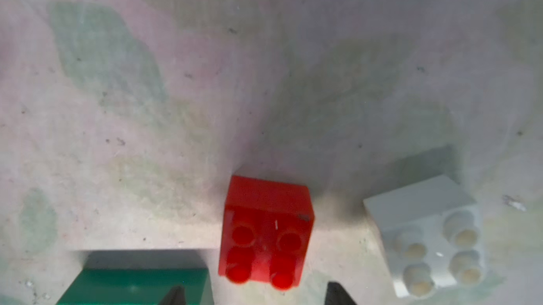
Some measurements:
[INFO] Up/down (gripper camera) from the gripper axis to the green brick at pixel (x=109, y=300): down
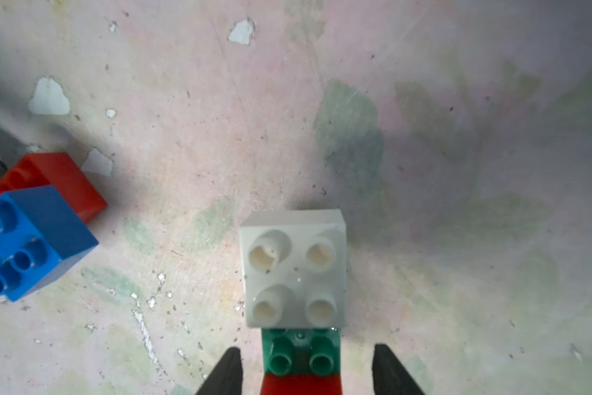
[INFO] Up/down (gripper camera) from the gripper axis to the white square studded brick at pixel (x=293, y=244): up
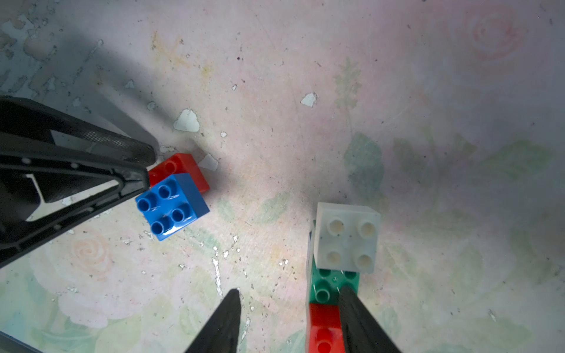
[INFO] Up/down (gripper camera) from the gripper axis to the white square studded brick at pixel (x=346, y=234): up
